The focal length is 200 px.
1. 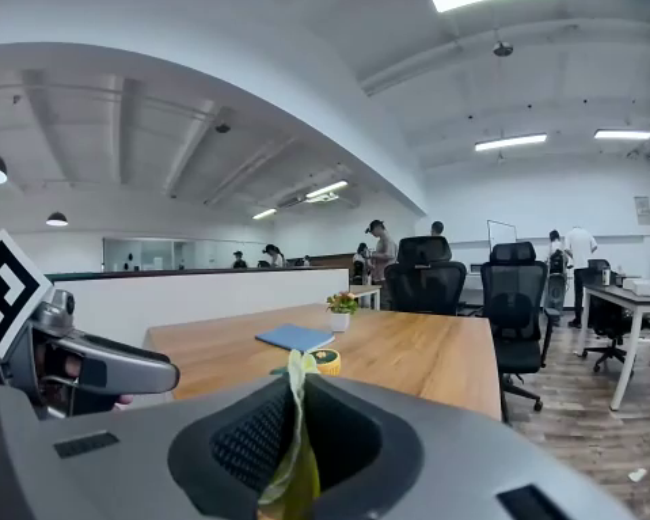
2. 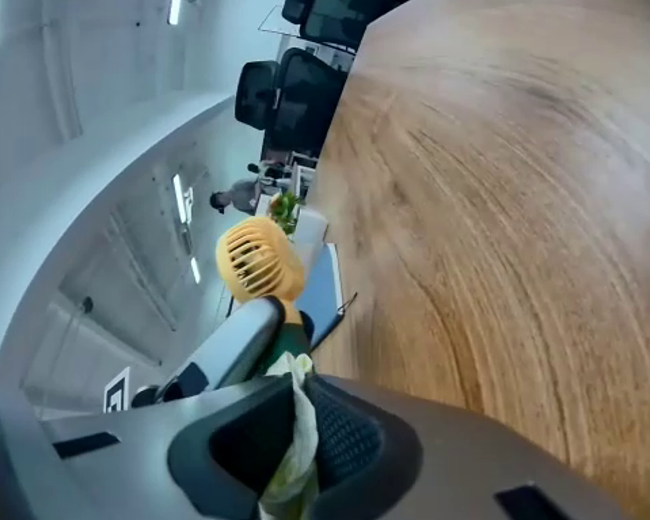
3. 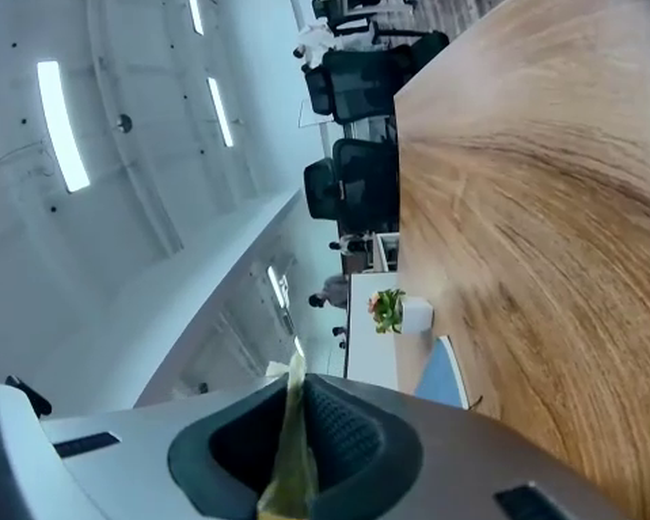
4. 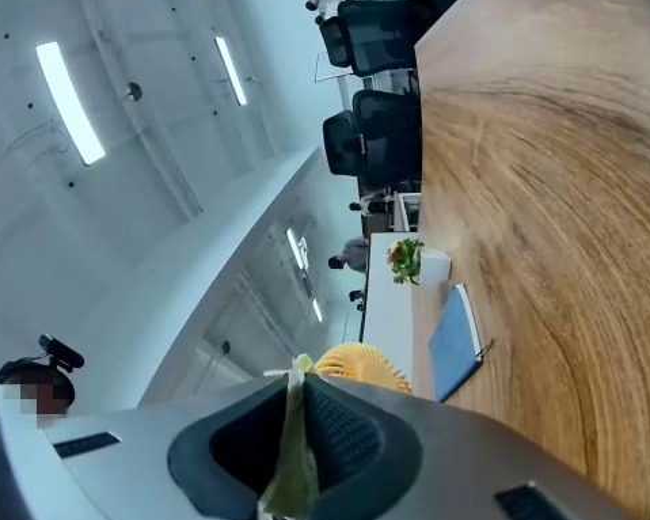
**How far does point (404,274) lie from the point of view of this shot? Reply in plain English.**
Around 1.5 ft.

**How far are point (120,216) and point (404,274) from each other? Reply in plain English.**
Approximately 9.9 ft.

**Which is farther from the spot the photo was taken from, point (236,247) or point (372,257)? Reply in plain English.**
Point (236,247), I'd say.

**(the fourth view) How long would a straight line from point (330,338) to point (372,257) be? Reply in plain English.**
Just about 16.5 ft.

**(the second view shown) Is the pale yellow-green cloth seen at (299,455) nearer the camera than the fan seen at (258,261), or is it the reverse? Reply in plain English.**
The pale yellow-green cloth is nearer the lens.

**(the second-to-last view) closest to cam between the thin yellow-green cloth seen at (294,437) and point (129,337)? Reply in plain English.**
The thin yellow-green cloth seen at (294,437) is closest.

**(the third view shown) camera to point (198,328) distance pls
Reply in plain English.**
Its depth is about 4.8 ft.

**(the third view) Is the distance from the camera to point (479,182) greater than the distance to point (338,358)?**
nope

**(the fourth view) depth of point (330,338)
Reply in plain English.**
Estimated at 18.8 ft.

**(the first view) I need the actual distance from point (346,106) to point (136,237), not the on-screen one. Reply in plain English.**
17.9 ft

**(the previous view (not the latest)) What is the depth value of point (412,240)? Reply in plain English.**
2.0 ft.

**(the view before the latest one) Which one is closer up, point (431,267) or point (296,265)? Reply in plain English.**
Point (431,267) is closer.

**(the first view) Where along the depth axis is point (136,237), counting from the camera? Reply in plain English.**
13.0 ft, roughly.

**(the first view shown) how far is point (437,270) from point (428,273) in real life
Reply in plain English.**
About 0.2 ft, straight-line.

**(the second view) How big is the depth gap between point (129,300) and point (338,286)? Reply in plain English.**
Just about 9.0 ft.

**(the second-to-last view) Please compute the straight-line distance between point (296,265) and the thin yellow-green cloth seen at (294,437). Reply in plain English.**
Straight line: 19.0 ft.

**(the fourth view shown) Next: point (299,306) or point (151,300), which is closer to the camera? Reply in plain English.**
Point (151,300), it seems.

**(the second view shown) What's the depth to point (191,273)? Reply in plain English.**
About 18.0 ft from the camera.

